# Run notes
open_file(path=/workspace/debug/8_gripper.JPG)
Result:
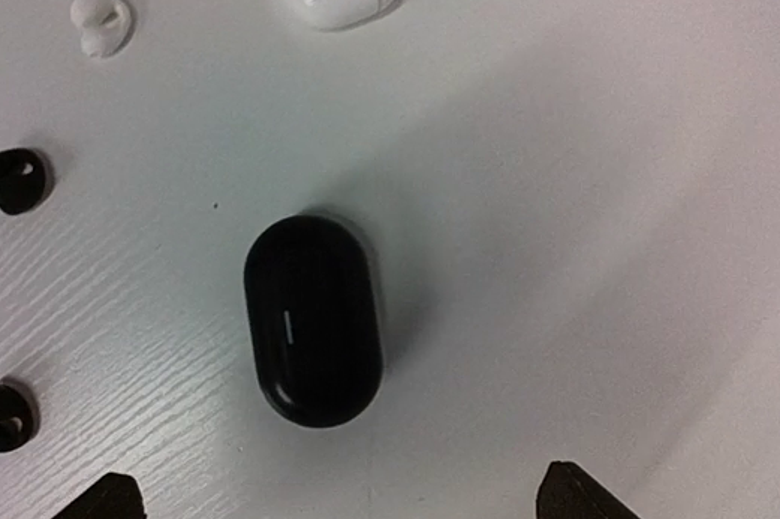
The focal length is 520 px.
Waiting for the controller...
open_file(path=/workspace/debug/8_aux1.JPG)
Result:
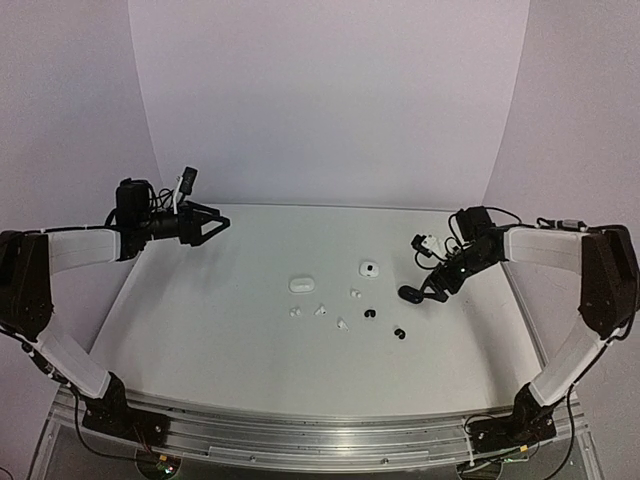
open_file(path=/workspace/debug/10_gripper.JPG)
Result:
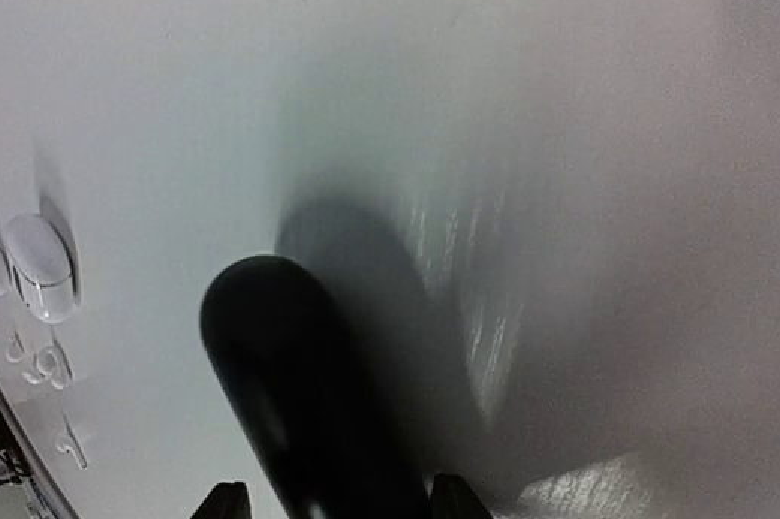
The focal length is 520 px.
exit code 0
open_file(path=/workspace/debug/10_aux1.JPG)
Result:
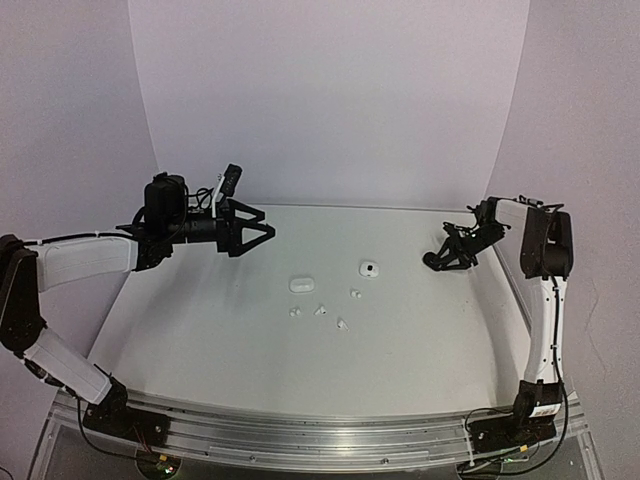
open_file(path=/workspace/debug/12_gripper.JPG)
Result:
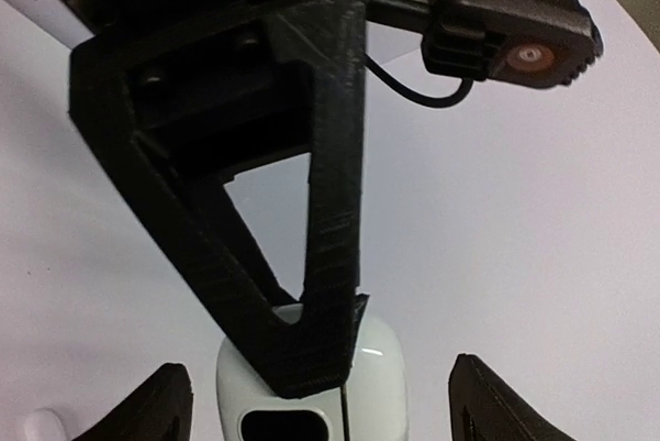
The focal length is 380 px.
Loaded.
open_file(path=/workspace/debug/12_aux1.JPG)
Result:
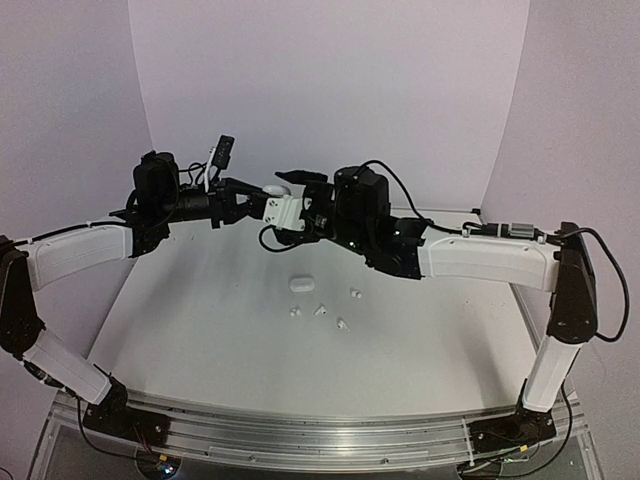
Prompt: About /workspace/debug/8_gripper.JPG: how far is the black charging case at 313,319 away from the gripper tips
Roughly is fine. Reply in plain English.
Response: Distance from the fingertips to the black charging case at 313,319: 6 centimetres.

